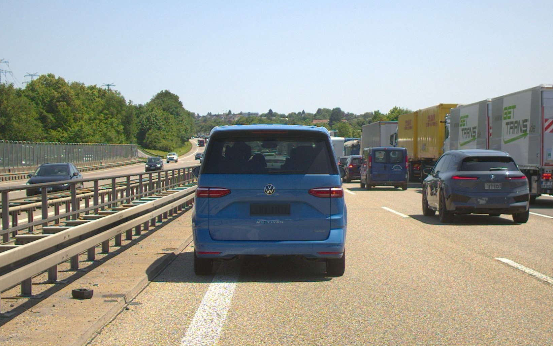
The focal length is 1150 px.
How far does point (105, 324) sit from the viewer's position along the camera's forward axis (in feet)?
32.1

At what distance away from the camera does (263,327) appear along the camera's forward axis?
10091mm

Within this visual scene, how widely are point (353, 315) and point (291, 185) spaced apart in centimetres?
275

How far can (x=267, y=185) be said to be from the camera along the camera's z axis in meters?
13.4

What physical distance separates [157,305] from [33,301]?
125cm

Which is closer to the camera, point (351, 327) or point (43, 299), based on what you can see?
point (351, 327)

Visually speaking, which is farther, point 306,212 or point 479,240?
point 479,240

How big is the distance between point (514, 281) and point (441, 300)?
2.17 metres

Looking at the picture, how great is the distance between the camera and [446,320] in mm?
10678

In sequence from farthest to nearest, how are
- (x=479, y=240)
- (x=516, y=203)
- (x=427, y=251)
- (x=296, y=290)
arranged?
(x=516, y=203), (x=479, y=240), (x=427, y=251), (x=296, y=290)

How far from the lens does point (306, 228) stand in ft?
44.0

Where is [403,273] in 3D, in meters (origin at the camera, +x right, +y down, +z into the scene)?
(1.65, 1.29, 15.04)

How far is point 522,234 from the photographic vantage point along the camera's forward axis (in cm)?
2274

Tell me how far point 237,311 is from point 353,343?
2.06 metres

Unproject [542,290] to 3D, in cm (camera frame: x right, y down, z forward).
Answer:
(301, 132, 1308)

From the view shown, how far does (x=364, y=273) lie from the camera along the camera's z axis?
49.1 feet

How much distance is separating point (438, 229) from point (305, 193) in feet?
36.6

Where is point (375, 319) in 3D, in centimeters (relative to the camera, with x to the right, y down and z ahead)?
(92, 135, 1072)

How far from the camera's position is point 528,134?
37228 mm

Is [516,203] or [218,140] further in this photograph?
[516,203]

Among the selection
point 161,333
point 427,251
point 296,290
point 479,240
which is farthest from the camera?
point 479,240

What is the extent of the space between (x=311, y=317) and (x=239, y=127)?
3.63m

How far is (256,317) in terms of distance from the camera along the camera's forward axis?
10889mm
